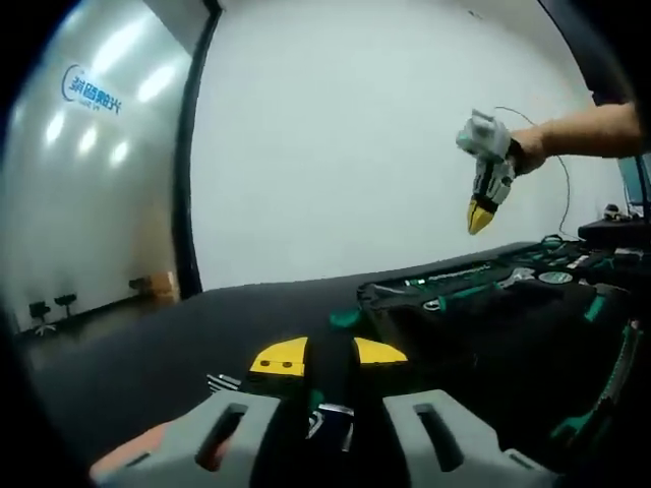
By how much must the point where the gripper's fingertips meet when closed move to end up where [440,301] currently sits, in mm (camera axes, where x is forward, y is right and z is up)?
(79, 121, -11)

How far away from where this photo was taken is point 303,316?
325 mm

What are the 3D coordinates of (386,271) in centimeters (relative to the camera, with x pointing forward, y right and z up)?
(58.5, 15.7, -7.8)

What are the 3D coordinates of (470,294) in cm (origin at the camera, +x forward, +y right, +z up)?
(20.0, 15.8, -5.7)

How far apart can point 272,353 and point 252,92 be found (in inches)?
32.06

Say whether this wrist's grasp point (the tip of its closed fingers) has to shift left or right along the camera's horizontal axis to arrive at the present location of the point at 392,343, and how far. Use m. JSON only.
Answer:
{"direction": "right", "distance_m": 0.048}

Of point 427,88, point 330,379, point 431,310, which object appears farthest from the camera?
point 427,88

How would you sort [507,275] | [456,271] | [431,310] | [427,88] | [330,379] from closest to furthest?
[330,379], [431,310], [507,275], [456,271], [427,88]

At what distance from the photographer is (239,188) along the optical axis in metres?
0.610

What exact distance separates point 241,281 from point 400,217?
52.3 cm

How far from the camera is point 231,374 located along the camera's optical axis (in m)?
0.164

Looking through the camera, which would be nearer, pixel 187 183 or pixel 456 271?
pixel 456 271

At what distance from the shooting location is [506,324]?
117mm

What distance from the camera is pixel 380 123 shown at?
0.598 m

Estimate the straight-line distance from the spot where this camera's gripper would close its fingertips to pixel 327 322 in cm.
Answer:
17.5

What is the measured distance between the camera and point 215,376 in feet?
0.513

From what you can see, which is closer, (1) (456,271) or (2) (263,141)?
(1) (456,271)

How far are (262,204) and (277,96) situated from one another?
38.9 cm

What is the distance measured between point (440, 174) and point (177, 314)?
2.678ft

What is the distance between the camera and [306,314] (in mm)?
330

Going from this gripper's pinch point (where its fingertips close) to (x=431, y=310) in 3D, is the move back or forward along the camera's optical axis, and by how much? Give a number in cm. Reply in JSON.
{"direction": "forward", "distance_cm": 6.5}

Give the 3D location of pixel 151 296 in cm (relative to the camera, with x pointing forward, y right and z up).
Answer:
(43.6, -50.2, -14.7)

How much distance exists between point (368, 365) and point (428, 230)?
2.027 ft

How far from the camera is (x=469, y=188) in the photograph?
0.608 meters

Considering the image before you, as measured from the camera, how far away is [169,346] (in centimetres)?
21.0

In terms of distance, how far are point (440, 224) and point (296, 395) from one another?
67.3 cm
